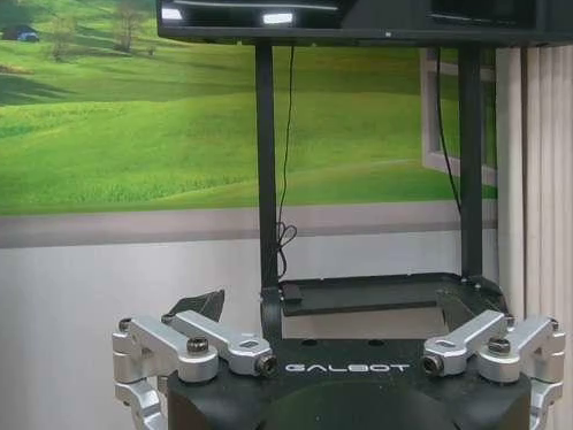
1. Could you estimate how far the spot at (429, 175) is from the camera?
The spot at (429, 175) sits about 122.3 cm away.
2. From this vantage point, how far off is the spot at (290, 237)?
About 122.2 cm.
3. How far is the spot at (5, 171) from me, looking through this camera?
It's about 118.2 cm away.
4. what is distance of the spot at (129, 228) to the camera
I'd estimate 120.8 cm.
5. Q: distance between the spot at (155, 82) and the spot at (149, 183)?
Straight line: 26.5 cm.
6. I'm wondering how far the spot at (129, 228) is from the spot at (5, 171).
Around 34.2 cm.
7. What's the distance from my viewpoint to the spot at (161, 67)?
Roughly 117.2 cm from the viewpoint.
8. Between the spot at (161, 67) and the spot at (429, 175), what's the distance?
Close to 77.2 cm.
